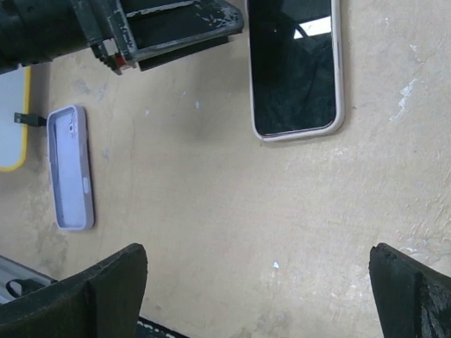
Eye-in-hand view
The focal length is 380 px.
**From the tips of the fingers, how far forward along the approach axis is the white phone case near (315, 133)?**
Around 5.3 in to go.

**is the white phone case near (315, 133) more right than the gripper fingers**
Yes

